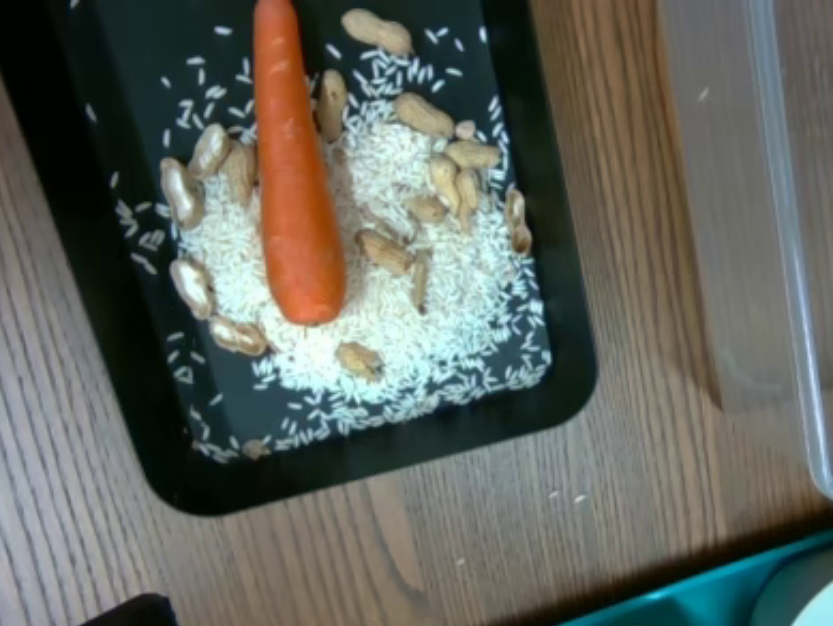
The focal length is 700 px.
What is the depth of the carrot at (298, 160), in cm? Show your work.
Real size: about 2.4 cm
Edges: (260, 167), (321, 157)
Apparent size = sqrt((321 - 260)^2 + (167 - 157)^2) = 62 px
Distance from the camera = focal length * real size / apparent size = 700 * 2.4 / 62 = 27.1 cm
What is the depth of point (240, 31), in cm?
27.6
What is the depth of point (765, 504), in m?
0.372
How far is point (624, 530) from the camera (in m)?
0.357
